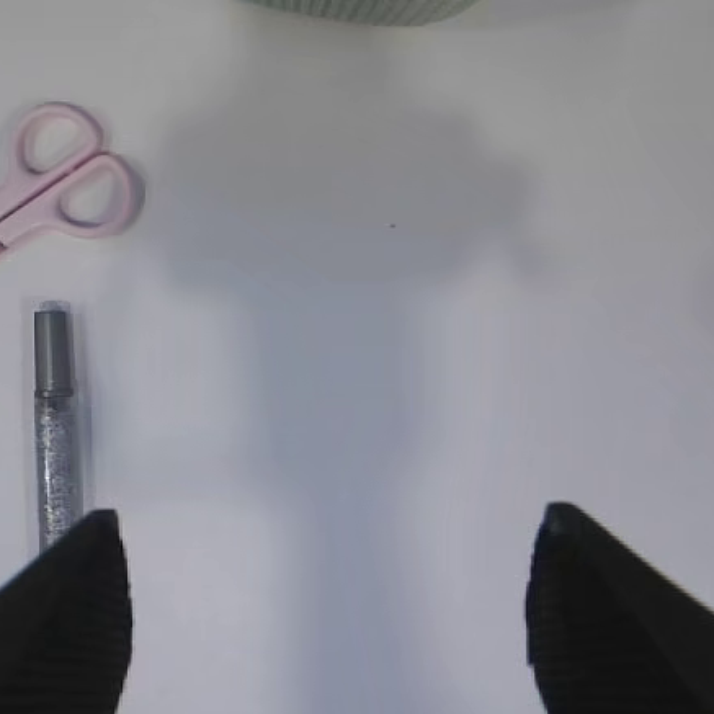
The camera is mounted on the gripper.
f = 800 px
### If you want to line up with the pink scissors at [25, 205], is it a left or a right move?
Hmm, left.

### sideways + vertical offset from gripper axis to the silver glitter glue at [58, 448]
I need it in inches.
The alignment correction needed for the silver glitter glue at [58, 448] in the end effector's frame is 3.9 inches to the left and 3.2 inches down.

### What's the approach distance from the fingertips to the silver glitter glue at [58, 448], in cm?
Around 16.5 centimetres forward.

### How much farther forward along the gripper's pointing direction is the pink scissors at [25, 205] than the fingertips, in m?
Something like 0.205 metres.

